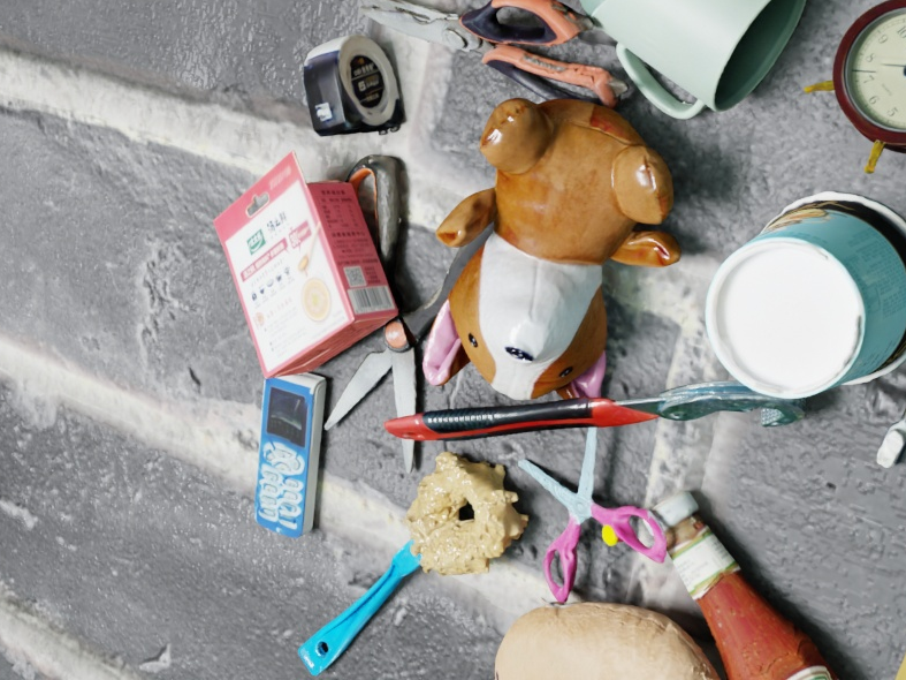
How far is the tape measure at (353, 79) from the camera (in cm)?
71.5
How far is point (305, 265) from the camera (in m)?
0.72
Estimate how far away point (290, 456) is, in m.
0.79
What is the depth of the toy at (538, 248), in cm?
63.1
